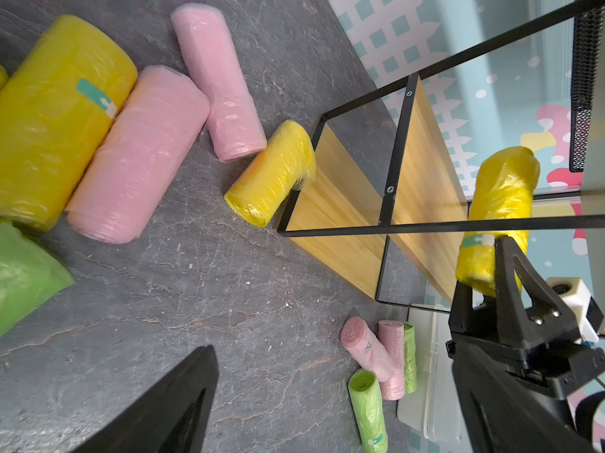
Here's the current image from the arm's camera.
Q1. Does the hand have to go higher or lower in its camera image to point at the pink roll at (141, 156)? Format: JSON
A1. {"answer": "up"}

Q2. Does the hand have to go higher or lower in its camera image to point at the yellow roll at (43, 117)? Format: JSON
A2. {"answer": "up"}

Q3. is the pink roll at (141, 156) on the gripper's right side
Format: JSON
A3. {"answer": false}

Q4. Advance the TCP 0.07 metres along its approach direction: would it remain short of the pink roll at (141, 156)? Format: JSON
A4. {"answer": true}

